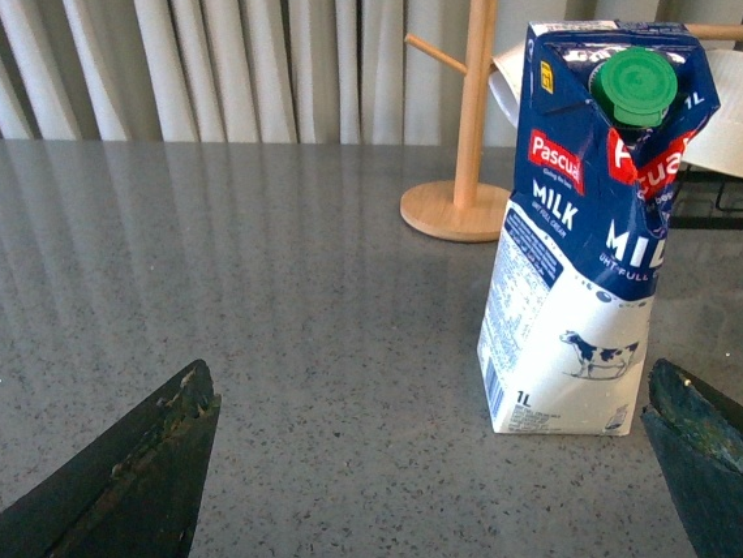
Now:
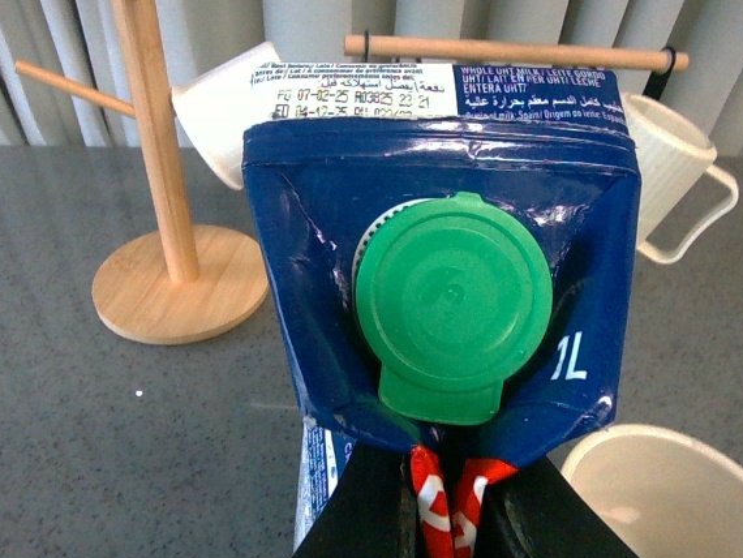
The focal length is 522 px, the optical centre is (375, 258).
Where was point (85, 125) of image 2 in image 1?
[346, 125]
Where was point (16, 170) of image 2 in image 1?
[301, 154]
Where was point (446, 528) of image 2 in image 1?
on the gripper
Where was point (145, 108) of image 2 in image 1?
[478, 65]
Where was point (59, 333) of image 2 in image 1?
[388, 233]
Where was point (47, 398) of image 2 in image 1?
[400, 261]
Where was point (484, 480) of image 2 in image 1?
on the gripper
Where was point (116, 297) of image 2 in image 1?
[423, 212]
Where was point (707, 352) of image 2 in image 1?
out of view
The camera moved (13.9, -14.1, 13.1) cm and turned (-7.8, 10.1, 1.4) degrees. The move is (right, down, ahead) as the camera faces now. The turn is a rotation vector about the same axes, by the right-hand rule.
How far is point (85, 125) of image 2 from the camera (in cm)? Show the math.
In image 1: (346, 125)
Lens distortion: small
With the camera's turn undone = (346, 125) rotated by (7.8, -10.1, -1.4) degrees = (244, 43)
Disparity in x = 244 - 85 = 159 px
Pixels from centre = 244 - 375 = -131 px
Depth = (focal length * move right - pixels from centre * move ahead) / disparity = (522 * 13.9 - (-131) * 13.1) / 159 = (7255.8 - (-1716.1)) / 159 = 8971.9 / 159 = 56.4 cm
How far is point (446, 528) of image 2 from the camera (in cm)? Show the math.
In image 1: it moves with the camera, so can't triangulate
Depth: about 6.7 cm
